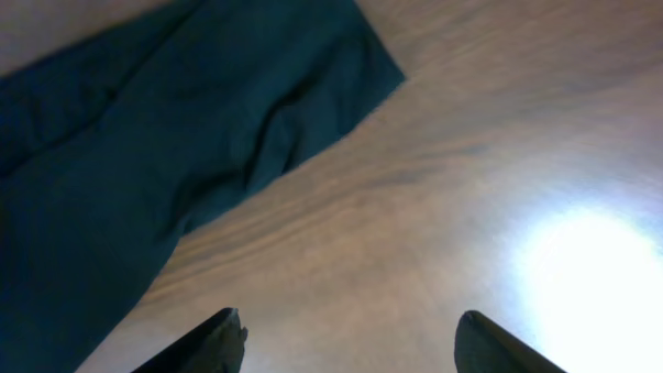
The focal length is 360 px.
side shift to align with the hard white glare	18.4 cm to the right.
fingertip plane to the cuff	20.7 cm.
Image-frame vertical shift to point the jaws at the cuff	Up.
sensor-to-hard white glare distance	26.7 cm.
the cuff lateral side vs the fingertips	Left.
